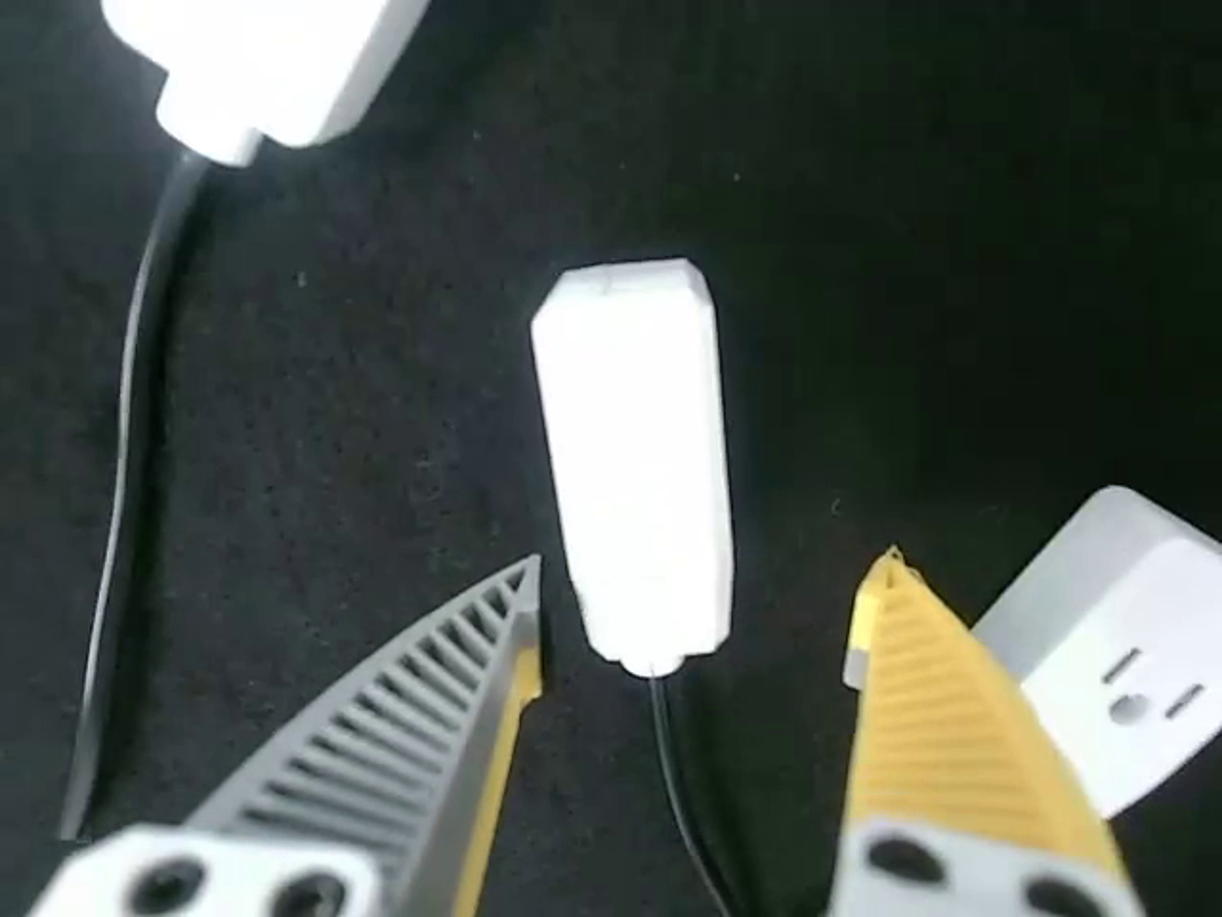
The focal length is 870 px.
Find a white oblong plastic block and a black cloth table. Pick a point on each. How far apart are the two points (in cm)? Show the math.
White oblong plastic block: at (634, 447), depth ≈ 10.3 cm
Black cloth table: at (915, 230), depth ≈ 12.3 cm
Offset in the image plane ≈ 5.1 cm
Depth offset = 12.3 − 10.3 = 2.0 cm
Straight-line distance = √(offset in the image plane² + depth offset²) = √(5.1² + 2.0²) = 5.5 cm
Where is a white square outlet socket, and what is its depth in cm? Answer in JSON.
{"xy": [1119, 667], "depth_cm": 12.7}
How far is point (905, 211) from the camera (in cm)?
12.2
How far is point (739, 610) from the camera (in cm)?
14.7
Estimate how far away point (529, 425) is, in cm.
13.6
